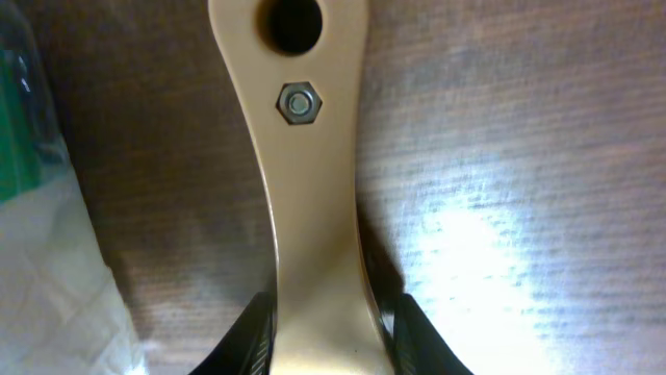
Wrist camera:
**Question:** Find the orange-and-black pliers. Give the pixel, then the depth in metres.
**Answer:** I don't see any orange-and-black pliers in this image.

